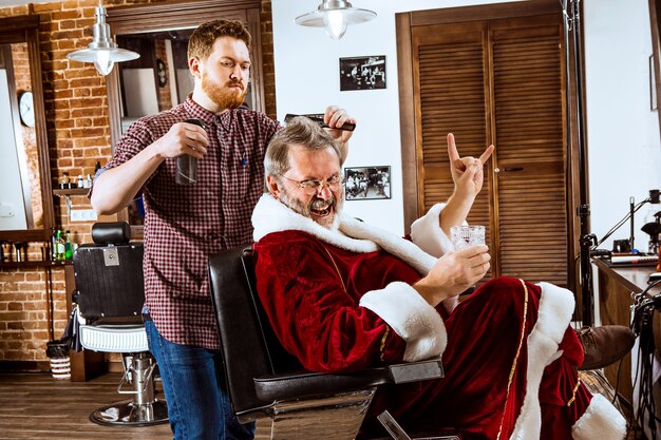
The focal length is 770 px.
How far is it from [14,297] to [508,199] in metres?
3.66

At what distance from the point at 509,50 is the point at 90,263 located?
269cm

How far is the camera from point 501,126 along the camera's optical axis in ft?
15.1

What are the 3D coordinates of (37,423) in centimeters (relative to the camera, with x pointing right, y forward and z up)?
(-166, 437, -115)

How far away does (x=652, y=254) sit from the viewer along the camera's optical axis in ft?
10.9

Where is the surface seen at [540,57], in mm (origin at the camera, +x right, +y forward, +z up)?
(1234, 4543, 957)

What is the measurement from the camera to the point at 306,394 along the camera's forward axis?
1.80 meters

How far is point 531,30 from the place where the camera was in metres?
4.54

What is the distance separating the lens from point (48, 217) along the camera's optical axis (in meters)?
5.61

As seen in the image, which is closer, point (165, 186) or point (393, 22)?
point (165, 186)

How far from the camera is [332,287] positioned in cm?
187

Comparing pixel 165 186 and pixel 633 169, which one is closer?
pixel 165 186

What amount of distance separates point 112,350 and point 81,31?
98.8 inches

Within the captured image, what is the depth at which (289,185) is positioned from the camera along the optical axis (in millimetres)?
2047

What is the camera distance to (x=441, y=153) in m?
4.71

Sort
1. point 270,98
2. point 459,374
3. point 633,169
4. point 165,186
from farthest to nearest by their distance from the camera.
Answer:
point 270,98 > point 633,169 > point 165,186 > point 459,374

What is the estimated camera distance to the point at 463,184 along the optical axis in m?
2.31

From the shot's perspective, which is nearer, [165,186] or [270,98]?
[165,186]

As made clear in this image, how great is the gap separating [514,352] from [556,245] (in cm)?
290

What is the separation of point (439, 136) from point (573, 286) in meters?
1.19

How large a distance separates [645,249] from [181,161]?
8.90 feet

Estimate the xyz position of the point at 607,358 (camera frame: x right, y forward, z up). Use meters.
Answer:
(0.83, 2.30, -0.41)

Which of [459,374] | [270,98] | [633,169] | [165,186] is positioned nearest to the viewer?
[459,374]
